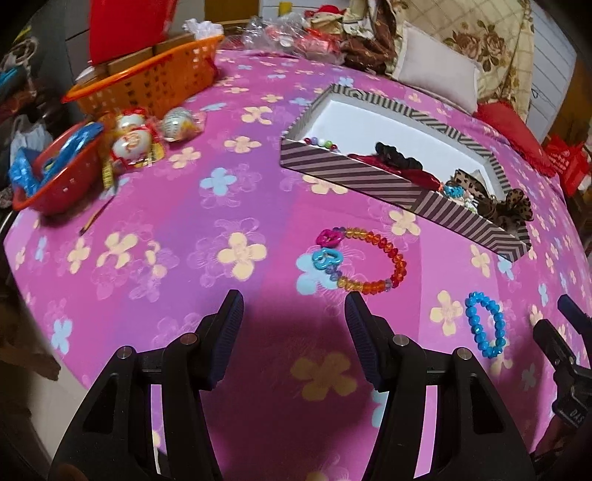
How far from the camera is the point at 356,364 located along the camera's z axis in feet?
0.443

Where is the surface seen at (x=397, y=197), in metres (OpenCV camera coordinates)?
(0.103, -0.045, 0.206)

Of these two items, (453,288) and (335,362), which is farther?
(453,288)

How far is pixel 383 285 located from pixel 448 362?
0.106m

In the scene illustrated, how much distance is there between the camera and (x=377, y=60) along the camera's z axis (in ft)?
1.993

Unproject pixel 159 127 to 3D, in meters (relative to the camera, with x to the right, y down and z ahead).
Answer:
(-0.172, -0.148, 0.230)

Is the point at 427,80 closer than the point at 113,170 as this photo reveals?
No

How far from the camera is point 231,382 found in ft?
0.406

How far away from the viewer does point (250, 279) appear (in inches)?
6.50

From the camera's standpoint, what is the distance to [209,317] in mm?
91

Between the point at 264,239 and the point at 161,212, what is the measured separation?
10.7cm

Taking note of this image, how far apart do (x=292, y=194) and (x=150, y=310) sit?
0.162 m

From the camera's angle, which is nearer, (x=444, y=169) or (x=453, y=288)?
(x=453, y=288)

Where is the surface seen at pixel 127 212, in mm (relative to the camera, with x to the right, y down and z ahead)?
(-172, -31, 190)

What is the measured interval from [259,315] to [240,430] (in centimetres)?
8.3

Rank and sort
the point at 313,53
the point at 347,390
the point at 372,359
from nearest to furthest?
the point at 372,359, the point at 347,390, the point at 313,53

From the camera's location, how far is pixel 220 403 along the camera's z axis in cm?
11.5

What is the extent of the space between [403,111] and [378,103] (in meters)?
0.046

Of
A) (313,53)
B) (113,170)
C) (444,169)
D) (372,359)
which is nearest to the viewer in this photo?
(372,359)

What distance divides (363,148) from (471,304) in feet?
0.726

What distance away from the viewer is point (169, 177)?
220 millimetres

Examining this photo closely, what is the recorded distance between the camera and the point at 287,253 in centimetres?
17.9

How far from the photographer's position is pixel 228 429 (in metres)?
0.105
